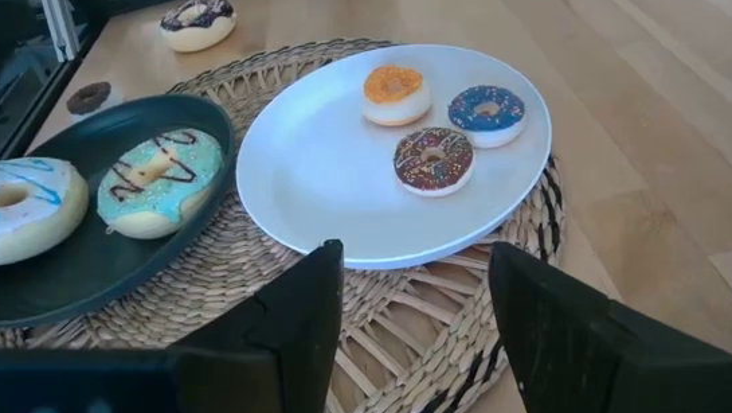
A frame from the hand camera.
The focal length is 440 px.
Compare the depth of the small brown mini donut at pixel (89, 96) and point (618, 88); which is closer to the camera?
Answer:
point (618, 88)
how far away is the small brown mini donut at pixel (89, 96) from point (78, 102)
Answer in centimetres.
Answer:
1.1
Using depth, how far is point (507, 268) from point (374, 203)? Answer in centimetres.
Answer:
17.3
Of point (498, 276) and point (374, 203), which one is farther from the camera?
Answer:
point (374, 203)
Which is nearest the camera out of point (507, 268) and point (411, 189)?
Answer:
point (507, 268)
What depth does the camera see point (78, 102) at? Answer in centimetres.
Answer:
40.9
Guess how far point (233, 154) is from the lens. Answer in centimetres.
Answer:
28.3
